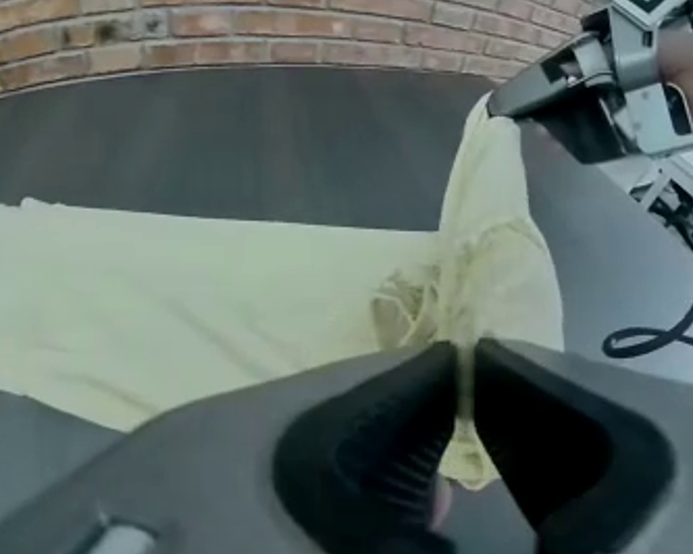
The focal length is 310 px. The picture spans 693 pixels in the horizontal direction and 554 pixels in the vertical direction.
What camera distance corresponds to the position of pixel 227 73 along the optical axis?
21.59 inches

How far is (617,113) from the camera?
13.8 cm

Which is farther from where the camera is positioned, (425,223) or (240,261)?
(425,223)

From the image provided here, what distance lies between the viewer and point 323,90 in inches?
21.02

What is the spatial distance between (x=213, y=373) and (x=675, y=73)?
0.40 metres

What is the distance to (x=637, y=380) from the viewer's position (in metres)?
0.06

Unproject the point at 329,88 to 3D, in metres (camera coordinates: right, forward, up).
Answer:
(-0.051, 0.540, 0.346)

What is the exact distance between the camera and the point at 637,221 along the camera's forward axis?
359 mm

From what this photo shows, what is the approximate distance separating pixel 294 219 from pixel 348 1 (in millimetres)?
501

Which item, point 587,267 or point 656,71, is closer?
point 656,71

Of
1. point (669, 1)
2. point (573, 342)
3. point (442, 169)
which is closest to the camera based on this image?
point (669, 1)

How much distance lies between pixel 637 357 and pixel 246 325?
0.37m

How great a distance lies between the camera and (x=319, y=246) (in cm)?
31.3

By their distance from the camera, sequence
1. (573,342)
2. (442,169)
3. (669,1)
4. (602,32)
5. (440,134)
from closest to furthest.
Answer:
(669,1), (602,32), (573,342), (442,169), (440,134)

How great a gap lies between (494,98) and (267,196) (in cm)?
26.8

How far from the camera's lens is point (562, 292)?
0.966ft

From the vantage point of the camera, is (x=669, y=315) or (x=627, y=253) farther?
(x=627, y=253)

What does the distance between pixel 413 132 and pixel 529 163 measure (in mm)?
209

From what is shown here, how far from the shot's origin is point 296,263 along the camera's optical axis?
303 millimetres

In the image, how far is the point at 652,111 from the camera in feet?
0.38

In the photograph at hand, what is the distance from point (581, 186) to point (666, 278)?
0.693 ft

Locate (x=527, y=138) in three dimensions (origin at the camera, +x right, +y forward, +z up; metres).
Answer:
(0.340, 0.493, 0.262)

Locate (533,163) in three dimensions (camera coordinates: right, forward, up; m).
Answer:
(0.309, 0.438, 0.184)
